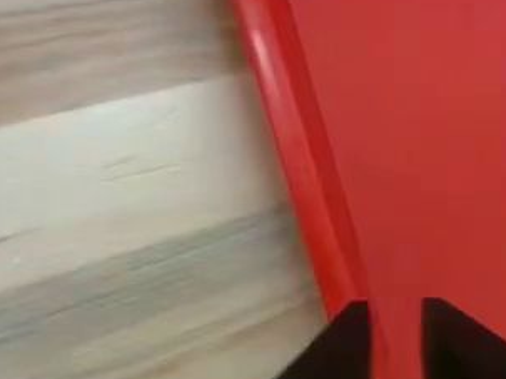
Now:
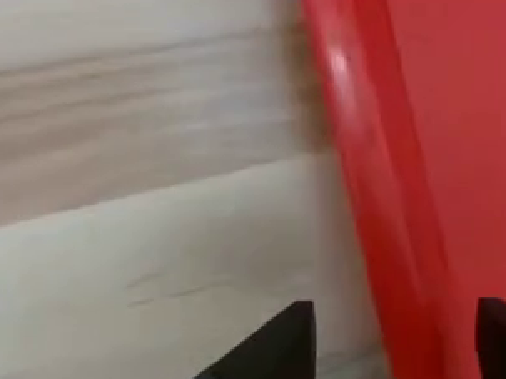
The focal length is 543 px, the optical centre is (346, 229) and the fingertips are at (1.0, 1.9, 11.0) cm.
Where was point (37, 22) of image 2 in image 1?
out of view
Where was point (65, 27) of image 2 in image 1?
out of view
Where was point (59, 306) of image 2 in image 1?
[56, 180]
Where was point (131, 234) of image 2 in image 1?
[105, 130]
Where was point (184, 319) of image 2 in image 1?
[150, 189]
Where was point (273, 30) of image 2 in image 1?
out of view
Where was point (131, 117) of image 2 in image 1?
[98, 48]
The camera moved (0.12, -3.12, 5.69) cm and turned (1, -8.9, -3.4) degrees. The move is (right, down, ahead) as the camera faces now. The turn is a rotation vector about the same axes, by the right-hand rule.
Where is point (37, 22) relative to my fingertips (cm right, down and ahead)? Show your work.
In image 1: out of view, so can't triangulate
Estimated depth ≈ 10.9 cm
Right of the camera = (x - centre x) × depth / focal length = (37 - 346) × 10.9 / 543 = -6.2 cm
Down from the camera = (y - centre y) × depth / focal length = (22 - 229) × 10.9 / 543 = -4.2 cm
From the fingertips = (right, down, depth) - fingertips = (-6.2, -4.2, 10.9) - (1.0, 1.9, 11.0) = (-7.2, -6.1, -0.1) cm
Between the fingers? no
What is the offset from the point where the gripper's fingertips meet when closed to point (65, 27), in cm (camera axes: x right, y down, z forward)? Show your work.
In image 1: out of view, so can't triangulate
Estimated depth ≈ 11.0 cm
Right of the camera = (x - centre x) × depth / focal length = (65 - 346) × 11.0 / 543 = -5.7 cm
Down from the camera = (y - centre y) × depth / focal length = (27 - 229) × 11.0 / 543 = -4.1 cm
From the fingertips = (right, down, depth) - fingertips = (-5.7, -4.1, 11.0) - (1.0, 1.9, 11.0) = (-6.7, -6.0, 0.0) cm
Between the fingers? no
